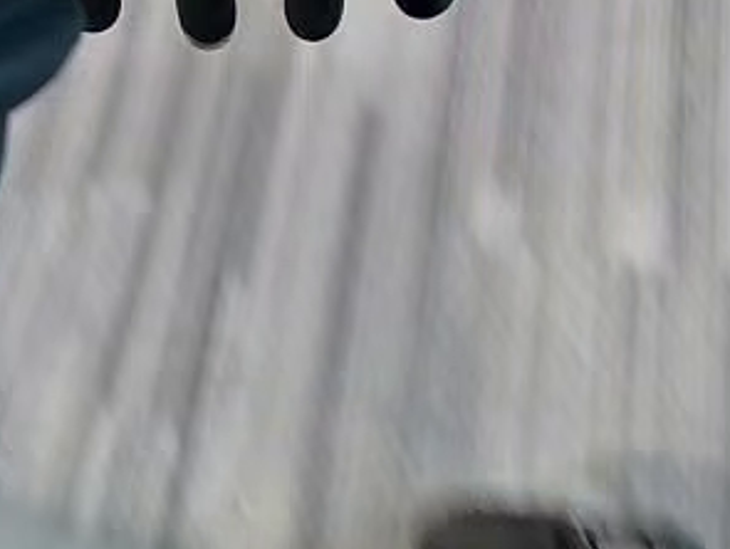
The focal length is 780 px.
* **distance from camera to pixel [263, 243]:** 67.6 centimeters
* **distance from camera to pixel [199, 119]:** 71.6 centimeters
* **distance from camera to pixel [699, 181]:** 67.3 centimeters
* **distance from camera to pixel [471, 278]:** 65.7 centimeters
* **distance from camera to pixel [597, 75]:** 70.4 centimeters
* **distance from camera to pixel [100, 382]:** 65.9 centimeters
